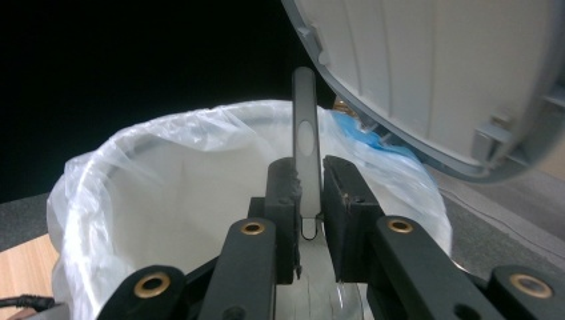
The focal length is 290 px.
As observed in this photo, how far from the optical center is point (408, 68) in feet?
0.54

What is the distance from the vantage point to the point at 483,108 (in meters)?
0.13

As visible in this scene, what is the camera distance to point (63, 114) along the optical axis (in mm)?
786

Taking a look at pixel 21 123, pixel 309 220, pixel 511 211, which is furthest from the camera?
pixel 511 211

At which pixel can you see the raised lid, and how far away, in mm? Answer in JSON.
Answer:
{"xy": [440, 80], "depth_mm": 148}

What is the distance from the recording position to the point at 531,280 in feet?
0.18

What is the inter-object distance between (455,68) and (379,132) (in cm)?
8.7

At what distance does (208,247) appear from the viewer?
30.7cm

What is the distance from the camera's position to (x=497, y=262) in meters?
1.19

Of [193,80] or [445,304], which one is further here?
[193,80]

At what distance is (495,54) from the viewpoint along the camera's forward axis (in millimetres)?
113

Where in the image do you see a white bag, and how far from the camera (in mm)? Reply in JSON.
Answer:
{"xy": [165, 166], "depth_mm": 225}

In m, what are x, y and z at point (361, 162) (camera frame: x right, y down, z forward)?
(0.059, 0.002, 0.215)

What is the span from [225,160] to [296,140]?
155 millimetres

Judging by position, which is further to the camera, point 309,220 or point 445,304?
point 309,220

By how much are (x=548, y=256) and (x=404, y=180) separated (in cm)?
153.7

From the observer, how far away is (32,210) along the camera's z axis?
0.94 metres

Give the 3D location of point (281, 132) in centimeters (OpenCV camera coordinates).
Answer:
(0.0, -2.5, 26.6)

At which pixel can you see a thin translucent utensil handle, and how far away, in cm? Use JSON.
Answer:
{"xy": [305, 126], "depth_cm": 11.8}

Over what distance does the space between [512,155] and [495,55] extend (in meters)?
0.05
